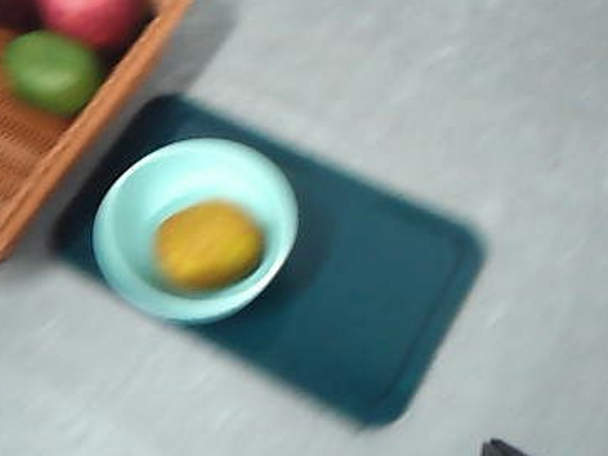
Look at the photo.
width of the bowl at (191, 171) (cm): 12.0
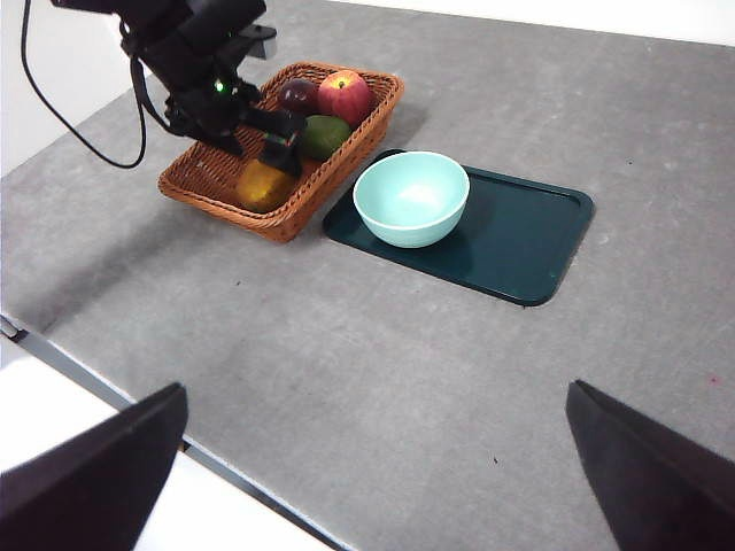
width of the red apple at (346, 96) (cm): 6.9
